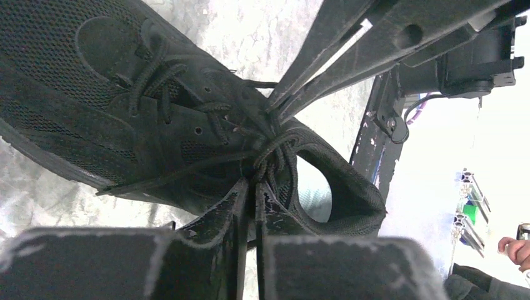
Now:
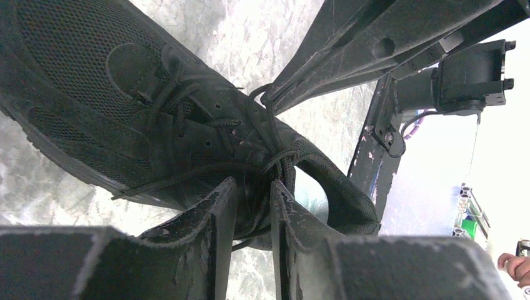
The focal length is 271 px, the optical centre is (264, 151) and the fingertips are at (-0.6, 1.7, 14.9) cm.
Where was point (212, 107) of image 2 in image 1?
[201, 90]
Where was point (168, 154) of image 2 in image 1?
[155, 143]
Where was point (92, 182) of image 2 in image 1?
[73, 178]
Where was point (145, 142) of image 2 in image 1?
[127, 131]
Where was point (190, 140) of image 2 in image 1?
[178, 127]
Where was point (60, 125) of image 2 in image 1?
[27, 115]
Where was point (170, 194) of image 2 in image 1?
[161, 189]
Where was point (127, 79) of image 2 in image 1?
[102, 59]
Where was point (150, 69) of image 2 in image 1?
[129, 48]
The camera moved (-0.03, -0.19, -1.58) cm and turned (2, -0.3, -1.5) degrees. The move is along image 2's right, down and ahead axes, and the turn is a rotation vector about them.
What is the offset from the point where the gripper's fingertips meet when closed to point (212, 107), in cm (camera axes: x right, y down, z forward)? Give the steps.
In image 1: (201, 90)
Lens distortion: small
Corrected for the turn = (201, 90) rotated by (-2, 0.3, 1.5) degrees = (204, 98)
Parallax in y = 98 - 107 = -9 px, too small to triangulate
Estimated depth ~ 15.3 cm
Right of the camera = (x - centre x) * depth / focal length = (212 - 264) * 15.3 / 271 = -2.9 cm
Down from the camera = (y - centre y) * depth / focal length = (107 - 151) * 15.3 / 271 = -2.5 cm
Offset = (right, down, depth) - fingertips = (-2.9, -2.5, 15.3) - (-0.6, 1.7, 14.9) = (-2.3, -4.2, 0.4) cm
Between the fingers? no
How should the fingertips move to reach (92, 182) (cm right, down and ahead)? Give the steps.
In image 1: (73, 178)
Lens distortion: small
Corrected for the turn = (73, 178) rotated by (-2, 0.3, 1.5) degrees = (74, 182)
Parallax in x = 74 - 92 = -18 px
Pixels from centre = 74 - 264 = -190 px
Depth = (focal length * move right - pixels from centre * move ahead) / parallax = (271 * (-0.03) - (-190) * (-1.58)) / (-18) = (-8.13 - 300.2) / (-18) = -308.33 / (-18) = 17.1 cm
Right of the camera ~ -11.0 cm
Down from the camera ~ 1.9 cm
Offset = (right, down, depth) - fingertips = (-11.0, 1.9, 17.1) - (-0.6, 1.7, 14.9) = (-10.4, 0.2, 2.2) cm
Between the fingers? no
